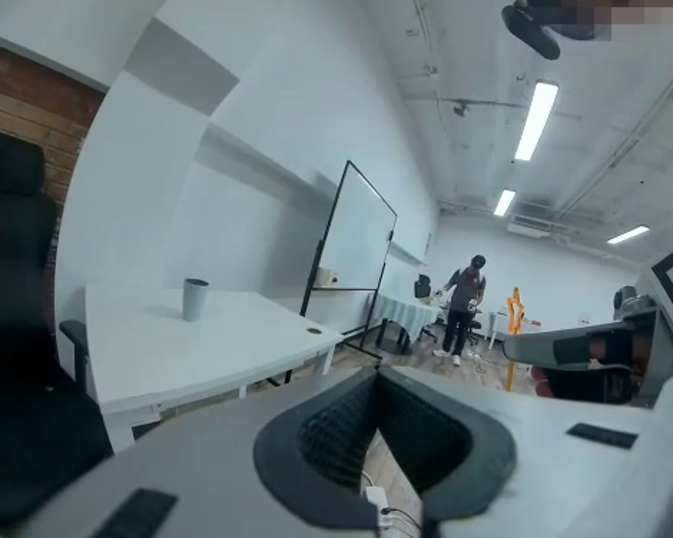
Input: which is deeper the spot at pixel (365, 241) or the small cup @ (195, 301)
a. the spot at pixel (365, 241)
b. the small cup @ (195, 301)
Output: a
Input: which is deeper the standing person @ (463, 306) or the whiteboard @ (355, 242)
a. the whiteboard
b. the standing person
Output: b
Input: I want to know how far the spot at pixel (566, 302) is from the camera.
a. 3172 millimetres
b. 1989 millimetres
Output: a
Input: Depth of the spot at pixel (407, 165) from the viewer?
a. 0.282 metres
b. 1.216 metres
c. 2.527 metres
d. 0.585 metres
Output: c
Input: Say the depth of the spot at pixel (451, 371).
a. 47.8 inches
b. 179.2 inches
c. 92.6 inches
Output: c
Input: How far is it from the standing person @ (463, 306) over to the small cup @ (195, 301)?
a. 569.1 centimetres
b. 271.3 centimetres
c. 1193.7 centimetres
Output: b
